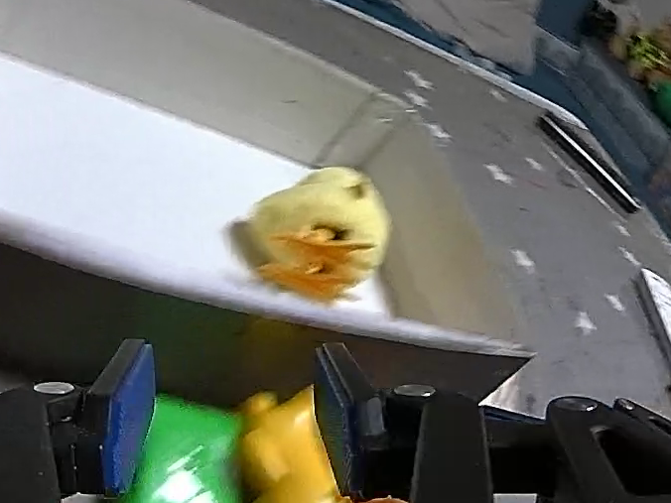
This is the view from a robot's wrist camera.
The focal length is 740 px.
Compared with the white box at pixel 84,134, is the plush chick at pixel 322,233 the object that calls for a narrower grip from the robot hand?
yes
If you moved each item into the custom-cut foam slot meant for the other, which would refuse to go in, the plush chick or the white box at pixel 84,134?
the white box
